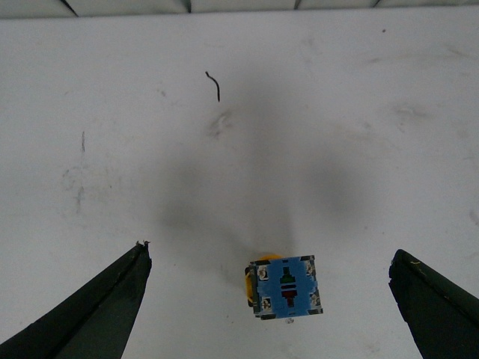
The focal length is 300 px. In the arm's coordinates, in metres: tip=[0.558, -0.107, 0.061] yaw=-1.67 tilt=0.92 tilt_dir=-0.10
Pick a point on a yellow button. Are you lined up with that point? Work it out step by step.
Yellow button: pixel (289, 287)
Where the gripper would land, going straight down: (253, 269)
Error right in the picture ≈ 0.019 m
Error up in the picture ≈ -0.009 m
Picture right, in the arm's axes = (cos(yaw), sin(yaw)) = (cos(-1.67), sin(-1.67)) = (-0.099, -0.995)
Picture up, in the arm's axes = (-sin(yaw), cos(yaw)) = (0.995, -0.099)
Move = error right × picture right + error up × picture up = 0.019 × (-0.099, -0.995) + (-0.009) × (0.995, -0.099) = (-0.011, -0.018) m
New position = tip + move = (0.558, -0.107) + (-0.011, -0.018) = (0.547, -0.125) m
Length of the move = √((-0.011)² + (-0.018)²) = 0.021 m
Lined up (within 0.02 m)? 0.021 ≥ 0.02, so no
